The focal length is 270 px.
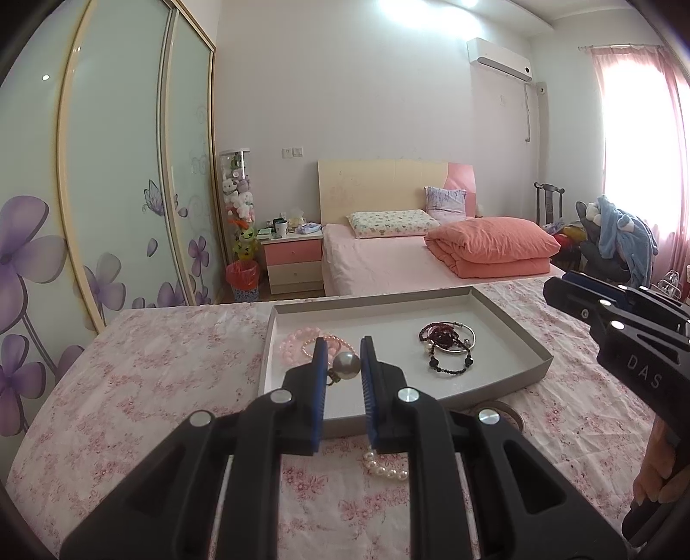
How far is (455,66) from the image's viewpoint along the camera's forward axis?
180.7 cm

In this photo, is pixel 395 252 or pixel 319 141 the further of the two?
pixel 319 141

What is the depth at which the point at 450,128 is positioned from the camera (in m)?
2.082

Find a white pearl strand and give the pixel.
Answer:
(383,470)

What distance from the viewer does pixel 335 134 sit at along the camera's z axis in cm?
199.6

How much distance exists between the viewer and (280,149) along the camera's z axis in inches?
77.99

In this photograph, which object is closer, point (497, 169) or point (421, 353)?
point (421, 353)

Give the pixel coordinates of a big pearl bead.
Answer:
(347,365)

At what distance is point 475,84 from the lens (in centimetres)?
189.9

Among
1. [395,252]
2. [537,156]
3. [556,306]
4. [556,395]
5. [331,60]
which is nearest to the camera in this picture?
[556,306]

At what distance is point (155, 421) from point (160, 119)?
5.040 feet

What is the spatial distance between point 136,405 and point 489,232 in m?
1.459

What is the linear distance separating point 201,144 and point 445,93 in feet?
7.256

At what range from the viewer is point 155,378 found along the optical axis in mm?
266

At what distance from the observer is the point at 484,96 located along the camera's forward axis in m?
1.959

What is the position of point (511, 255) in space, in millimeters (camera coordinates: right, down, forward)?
(850, -132, 1152)

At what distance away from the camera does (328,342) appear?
329mm

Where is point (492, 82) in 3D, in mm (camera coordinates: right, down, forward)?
(1584, -2130, 1887)

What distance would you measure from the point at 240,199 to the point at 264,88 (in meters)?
1.008

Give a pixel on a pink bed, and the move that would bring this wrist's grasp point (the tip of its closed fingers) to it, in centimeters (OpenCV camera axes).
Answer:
[431,267], offset (47.4, -10.8, 124.7)
